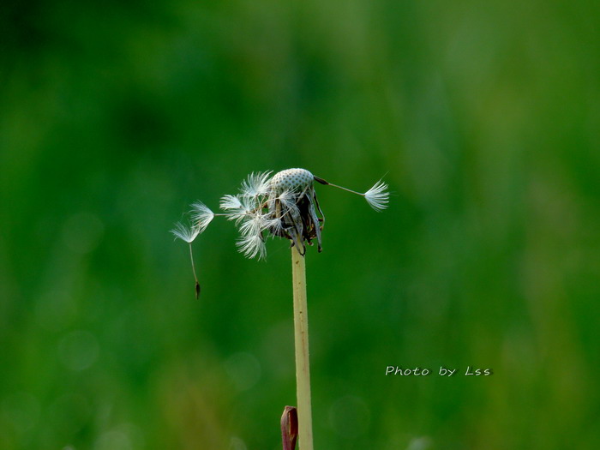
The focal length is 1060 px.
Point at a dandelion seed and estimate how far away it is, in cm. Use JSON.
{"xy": [189, 239], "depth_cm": 24.9}
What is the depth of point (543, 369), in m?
0.334
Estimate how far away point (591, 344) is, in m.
0.333
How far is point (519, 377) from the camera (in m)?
0.335
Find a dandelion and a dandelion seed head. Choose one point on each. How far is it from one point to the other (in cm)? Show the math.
Dandelion: at (290, 223), depth ≈ 20.1 cm
Dandelion seed head: at (291, 180), depth ≈ 19.6 cm
Difference across the image ≈ 0.8 cm
Depth difference = 20.1 - 19.6 = 0.5 cm
Total distance = √(difference across the image² + depth difference²) = √(0.8² + 0.5²) = 0.9 cm
